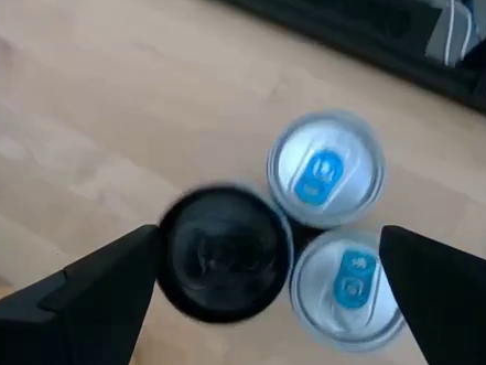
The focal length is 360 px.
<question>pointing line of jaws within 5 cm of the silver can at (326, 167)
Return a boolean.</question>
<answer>true</answer>
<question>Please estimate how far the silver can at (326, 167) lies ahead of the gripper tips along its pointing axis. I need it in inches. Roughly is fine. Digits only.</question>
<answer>2</answer>
